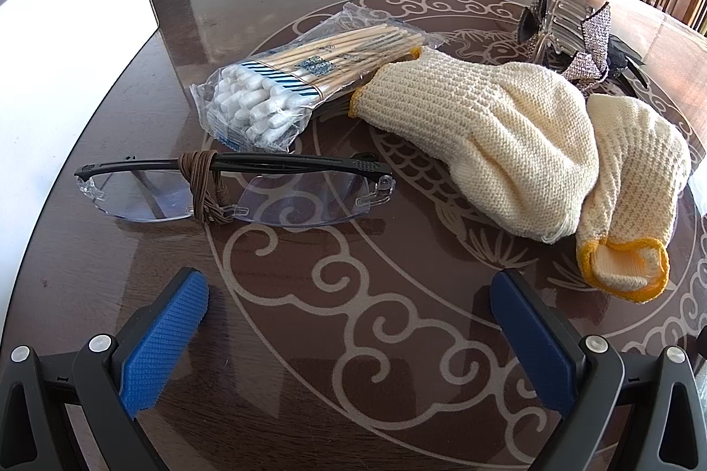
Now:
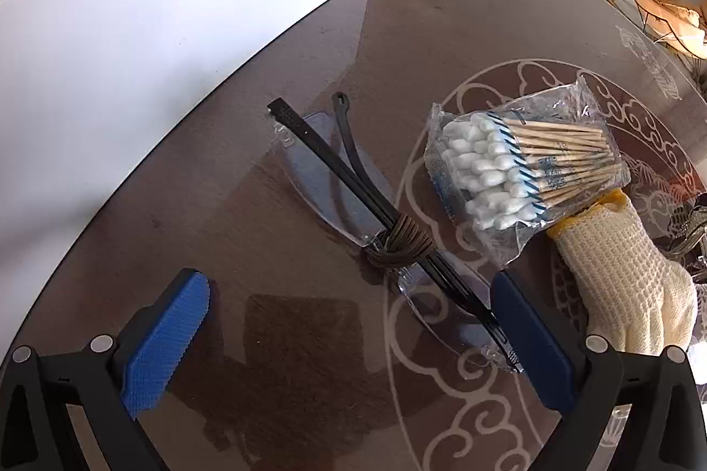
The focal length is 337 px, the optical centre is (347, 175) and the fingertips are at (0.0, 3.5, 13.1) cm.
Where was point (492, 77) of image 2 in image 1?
[267, 48]
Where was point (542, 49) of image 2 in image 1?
[320, 2]
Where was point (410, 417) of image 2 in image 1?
[293, 356]
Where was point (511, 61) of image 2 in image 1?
[286, 26]
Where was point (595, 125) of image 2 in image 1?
[379, 24]
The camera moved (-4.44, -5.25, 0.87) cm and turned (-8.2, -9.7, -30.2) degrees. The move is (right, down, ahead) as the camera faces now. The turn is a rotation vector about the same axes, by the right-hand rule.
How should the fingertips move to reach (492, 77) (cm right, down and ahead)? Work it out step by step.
Match in image 1: (267, 48)
Lens distortion: noticeable, but triangulation still works here
Without the rotation = (267, 48) rotated by (8.2, 9.7, 30.2) degrees = (411, -17)
Shift in y = -17 - 77 = -94 px
Pixels from centre = -17 - 175 = -192 px
Depth = (focal length * move down - pixels from centre * move ahead) / shift = (337 * (-5.25) - (-192) * 0.87) / (-94) = (-1769.25 - (-167.04)) / (-94) = -1602.21 / (-94) = 17.0 cm
Right of the camera: about 8.1 cm
Down from the camera: about -5.5 cm
Offset = (right, down, depth) - fingertips = (8.1, -5.5, 17.0) - (0.0, 3.5, 13.1) = (8.1, -9.0, 3.9) cm
Would the fingertips close on that exact spot? no
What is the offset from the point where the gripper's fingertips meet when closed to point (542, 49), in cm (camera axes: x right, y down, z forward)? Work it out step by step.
Match in image 1: (320, 2)
Lens distortion: noticeable, but triangulation still works here
Without the rotation = (320, 2) rotated by (8.2, 9.7, 30.2) degrees = (490, -40)
Shift in y = -40 - 49 = -89 px
Pixels from centre = -40 - 175 = -215 px
Depth = (focal length * move down - pixels from centre * move ahead) / shift = (337 * (-5.25) - (-215) * 0.87) / (-89) = (-1769.25 - (-187.05)) / (-89) = -1582.2 / (-89) = 17.8 cm
Right of the camera: about 12.5 cm
Down from the camera: about -8.1 cm
Offset = (right, down, depth) - fingertips = (12.5, -8.1, 17.8) - (0.0, 3.5, 13.1) = (12.5, -11.6, 4.7) cm
Would the fingertips close on that exact spot? no
